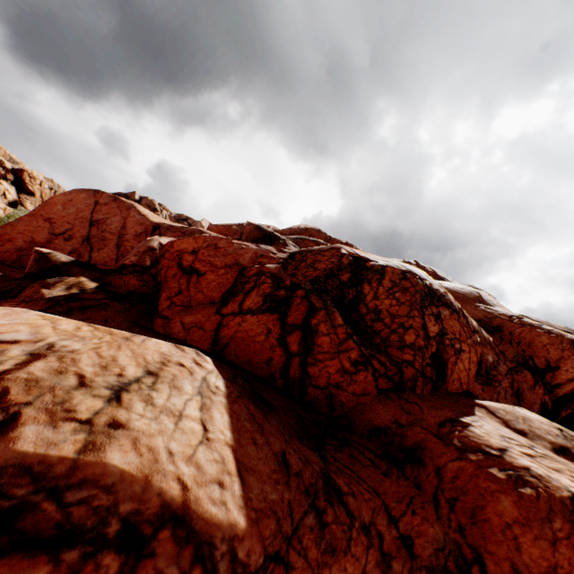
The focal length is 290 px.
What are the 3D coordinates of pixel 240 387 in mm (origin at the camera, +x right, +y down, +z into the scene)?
(-1301, 2817, 8086)

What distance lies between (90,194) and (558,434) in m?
38.7

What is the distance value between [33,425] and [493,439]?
488 inches

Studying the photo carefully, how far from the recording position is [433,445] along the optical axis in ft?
31.7

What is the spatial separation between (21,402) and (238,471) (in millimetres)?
3881

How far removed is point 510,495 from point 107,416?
1016 cm

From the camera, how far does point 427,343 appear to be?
42.5 feet

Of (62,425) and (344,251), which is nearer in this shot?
(62,425)

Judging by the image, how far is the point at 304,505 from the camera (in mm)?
6598

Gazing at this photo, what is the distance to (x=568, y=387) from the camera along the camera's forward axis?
58.3 ft

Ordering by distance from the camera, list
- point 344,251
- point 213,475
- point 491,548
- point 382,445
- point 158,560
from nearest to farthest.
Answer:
point 158,560, point 213,475, point 491,548, point 382,445, point 344,251

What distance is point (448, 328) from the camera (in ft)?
45.9

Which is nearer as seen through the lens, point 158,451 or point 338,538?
point 158,451

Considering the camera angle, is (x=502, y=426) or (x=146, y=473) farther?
(x=502, y=426)

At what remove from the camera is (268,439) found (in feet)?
22.7

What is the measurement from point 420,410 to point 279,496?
7.41m

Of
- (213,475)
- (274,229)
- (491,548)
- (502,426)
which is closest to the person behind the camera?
(213,475)

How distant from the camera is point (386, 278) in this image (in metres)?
14.2

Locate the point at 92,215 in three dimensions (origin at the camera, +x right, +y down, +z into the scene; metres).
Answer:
(-18.75, -6.89, 27.72)

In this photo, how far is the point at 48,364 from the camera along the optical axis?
5227mm

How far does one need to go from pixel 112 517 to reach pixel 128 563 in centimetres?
64

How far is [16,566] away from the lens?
341 cm

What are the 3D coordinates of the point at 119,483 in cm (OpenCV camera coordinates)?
(-247, 290, 423)
